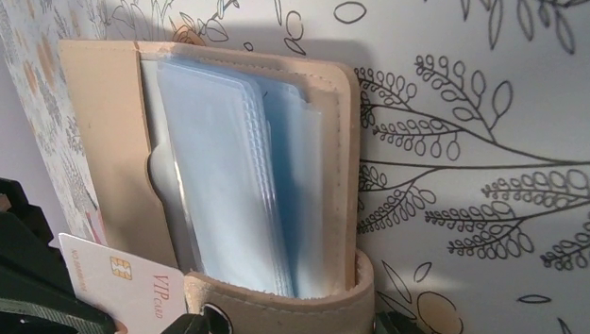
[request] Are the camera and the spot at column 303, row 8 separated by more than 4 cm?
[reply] Yes
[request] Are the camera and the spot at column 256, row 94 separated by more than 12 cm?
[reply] No
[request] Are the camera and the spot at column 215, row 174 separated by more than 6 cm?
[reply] Yes
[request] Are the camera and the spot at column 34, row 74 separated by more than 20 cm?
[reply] Yes
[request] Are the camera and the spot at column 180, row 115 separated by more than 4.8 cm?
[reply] Yes
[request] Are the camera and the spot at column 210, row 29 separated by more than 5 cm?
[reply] Yes
